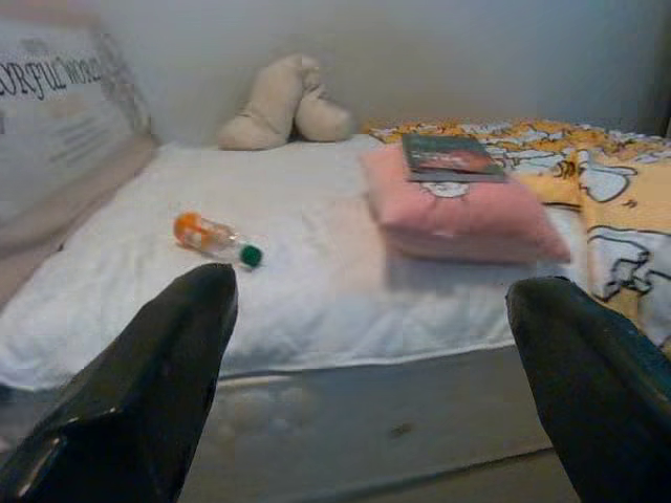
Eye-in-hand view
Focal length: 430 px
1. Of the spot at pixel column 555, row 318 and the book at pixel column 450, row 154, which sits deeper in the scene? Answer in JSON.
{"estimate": "book at pixel column 450, row 154"}
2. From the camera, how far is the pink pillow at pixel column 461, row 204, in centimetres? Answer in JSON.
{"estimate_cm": 58.1}
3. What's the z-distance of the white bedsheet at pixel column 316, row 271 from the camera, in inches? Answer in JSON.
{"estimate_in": 25.7}
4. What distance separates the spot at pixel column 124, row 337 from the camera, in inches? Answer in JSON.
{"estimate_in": 2.8}
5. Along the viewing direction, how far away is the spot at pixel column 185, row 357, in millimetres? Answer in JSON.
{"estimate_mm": 72}
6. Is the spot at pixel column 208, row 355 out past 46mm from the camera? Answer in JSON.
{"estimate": true}
